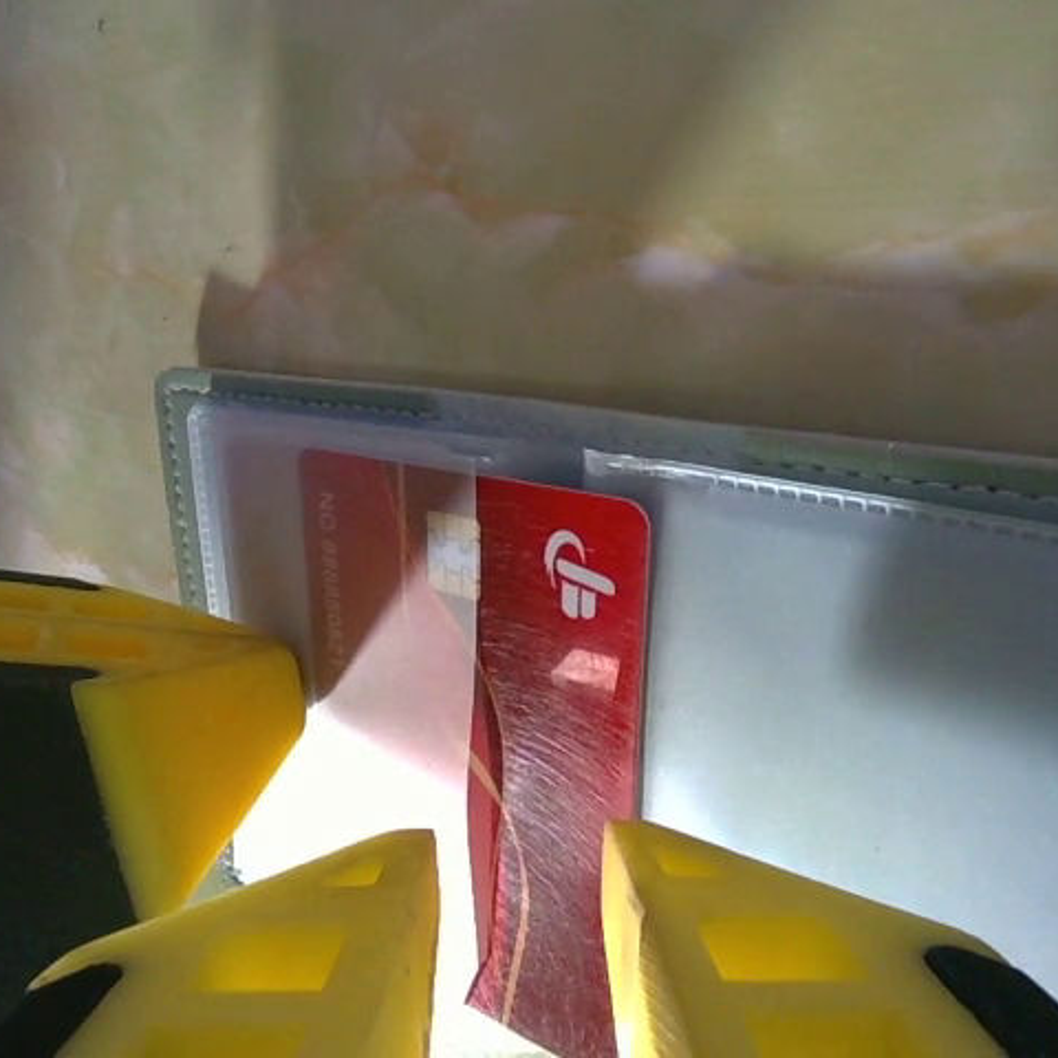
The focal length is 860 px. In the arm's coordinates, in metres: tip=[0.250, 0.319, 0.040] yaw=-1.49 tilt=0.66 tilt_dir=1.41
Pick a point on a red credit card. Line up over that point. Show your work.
Red credit card: pixel (565, 728)
Where the gripper would land: (606, 788)
Offset right in the image ~ -0.005 m
Offset up in the image ~ 0.006 m
Image right, in the arm's axes = (cos(yaw), sin(yaw)) = (cos(-1.49), sin(-1.49)) = (0.081, -0.997)
Image up, in the arm's axes = (-sin(yaw), cos(yaw)) = (0.997, 0.081)
Move = offset right * image right + offset up * image up = -0.005 * (0.081, -0.997) + 0.006 * (0.997, 0.081) = (0.006, 0.005) m
Target = tip + move = (0.250, 0.319) + (0.006, 0.005) = (0.256, 0.324) m
Distance to move = sqrt(0.006**2 + 0.005**2) = 0.008 m
Lined up before the move (within 0.02 m)? 0.008 < 0.02, so yes
